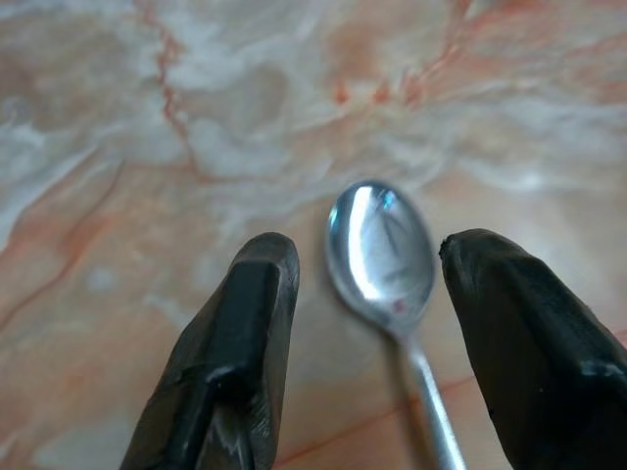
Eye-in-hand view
[request] I'm trying to tell which is farther from the camera, the small polished metal spoon @ (381, 251) or the point at (596, 341). Answer in a sentence.
[reply] Of the small polished metal spoon @ (381, 251) and the point at (596, 341), the one farther from the camera is the small polished metal spoon @ (381, 251).
[request] I'm trying to tell which is farther from the camera, the point at (118, 138) or the point at (398, 289). Answer in a sentence.
[reply] Of the point at (118, 138) and the point at (398, 289), the one farther from the camera is the point at (118, 138).
[request] I'm trying to tell which is farther from the camera, the point at (348, 362) or the point at (137, 184). Answer in a sentence.
[reply] Of the point at (348, 362) and the point at (137, 184), the one farther from the camera is the point at (137, 184).
